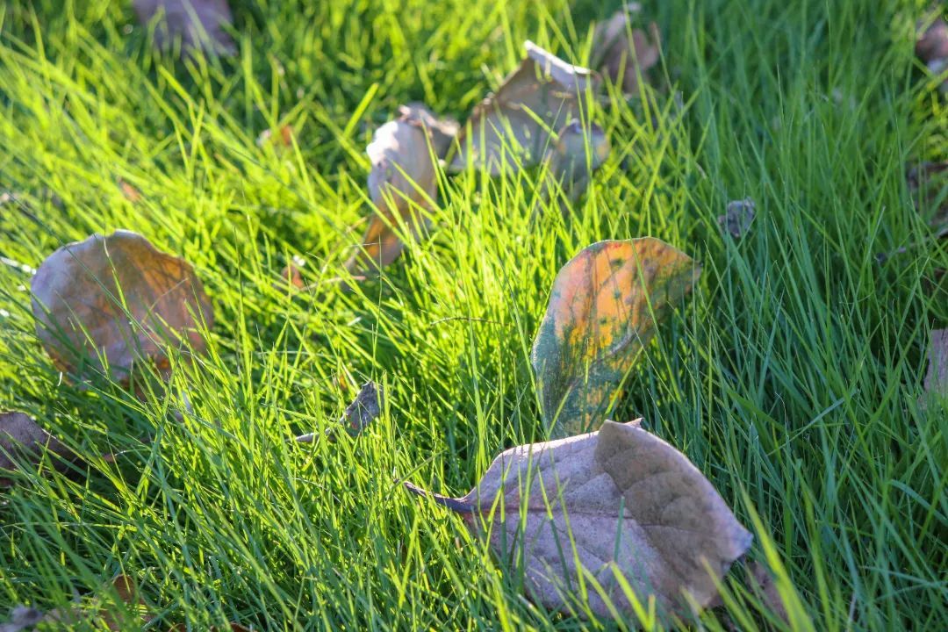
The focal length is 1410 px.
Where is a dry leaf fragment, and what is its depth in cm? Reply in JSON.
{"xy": [606, 520], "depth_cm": 48.7}
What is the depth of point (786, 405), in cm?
55.4
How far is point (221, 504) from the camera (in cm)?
53.6
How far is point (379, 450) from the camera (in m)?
0.523
